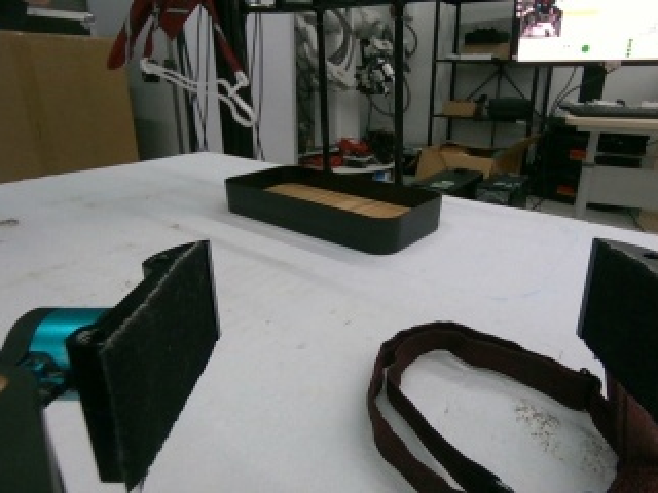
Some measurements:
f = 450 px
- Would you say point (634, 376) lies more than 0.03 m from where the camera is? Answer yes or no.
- yes
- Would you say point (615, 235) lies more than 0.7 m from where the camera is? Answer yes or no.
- no
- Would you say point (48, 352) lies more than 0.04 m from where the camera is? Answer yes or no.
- yes
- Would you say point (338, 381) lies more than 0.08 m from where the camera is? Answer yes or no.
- yes
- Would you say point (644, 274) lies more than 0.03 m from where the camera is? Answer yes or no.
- yes
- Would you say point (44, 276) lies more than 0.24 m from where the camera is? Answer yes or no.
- yes
